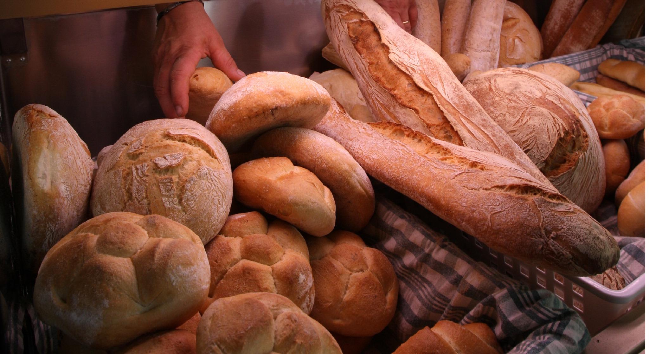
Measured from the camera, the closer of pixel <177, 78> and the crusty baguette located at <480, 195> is the crusty baguette located at <480, 195>.
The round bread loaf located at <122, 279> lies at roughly 49 centimetres from the camera.
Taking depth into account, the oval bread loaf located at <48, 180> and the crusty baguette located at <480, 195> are 53 centimetres apart.
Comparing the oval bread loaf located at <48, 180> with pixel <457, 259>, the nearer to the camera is the oval bread loaf located at <48, 180>.
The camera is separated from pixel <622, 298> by 64 centimetres.
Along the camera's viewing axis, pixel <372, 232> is 86 centimetres out.
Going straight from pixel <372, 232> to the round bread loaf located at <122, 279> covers 46 centimetres.
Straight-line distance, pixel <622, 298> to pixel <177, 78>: 75 centimetres.
